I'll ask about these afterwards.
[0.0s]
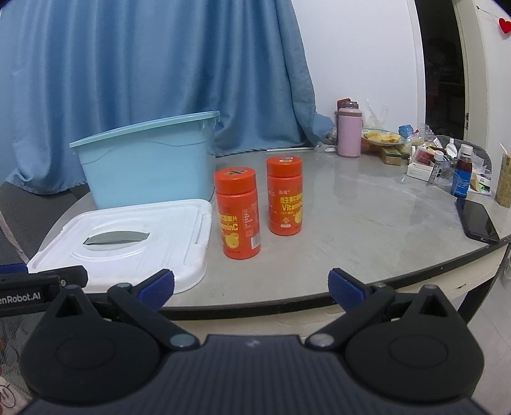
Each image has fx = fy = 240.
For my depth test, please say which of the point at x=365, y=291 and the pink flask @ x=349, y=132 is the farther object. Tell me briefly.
The pink flask @ x=349, y=132, by depth.
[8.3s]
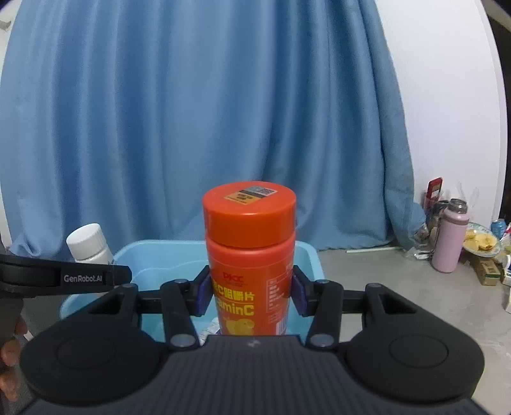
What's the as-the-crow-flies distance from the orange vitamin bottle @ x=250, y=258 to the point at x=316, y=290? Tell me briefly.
The distance is about 3.3 centimeters.
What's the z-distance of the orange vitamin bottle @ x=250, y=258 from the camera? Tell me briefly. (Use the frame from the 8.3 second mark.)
It's 9.4 centimeters away.
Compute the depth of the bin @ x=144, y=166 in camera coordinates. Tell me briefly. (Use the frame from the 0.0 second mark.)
That's 40.5 centimeters.
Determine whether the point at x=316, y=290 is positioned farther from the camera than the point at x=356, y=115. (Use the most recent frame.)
No.
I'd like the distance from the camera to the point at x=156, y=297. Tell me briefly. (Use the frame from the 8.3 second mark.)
I'd say 8.9 centimeters.
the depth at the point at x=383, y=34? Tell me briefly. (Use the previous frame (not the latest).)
About 76.8 centimeters from the camera.
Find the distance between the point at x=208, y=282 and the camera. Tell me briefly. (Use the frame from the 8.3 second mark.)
Somewhere near 11.1 centimeters.
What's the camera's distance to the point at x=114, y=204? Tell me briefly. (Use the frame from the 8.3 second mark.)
Looks like 66.7 centimeters.
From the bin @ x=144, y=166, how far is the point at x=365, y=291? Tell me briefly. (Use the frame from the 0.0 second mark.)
Around 42.2 centimeters, point to point.
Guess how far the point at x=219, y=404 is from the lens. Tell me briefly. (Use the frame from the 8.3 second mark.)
It's about 3.5 centimeters away.
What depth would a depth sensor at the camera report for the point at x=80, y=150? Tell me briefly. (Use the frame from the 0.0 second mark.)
Approximately 37.0 centimeters.
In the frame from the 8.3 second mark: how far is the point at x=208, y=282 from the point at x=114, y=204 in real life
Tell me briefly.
70.3 centimeters or so.
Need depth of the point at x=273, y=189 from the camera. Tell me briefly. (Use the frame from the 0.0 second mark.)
Around 31.8 centimeters.
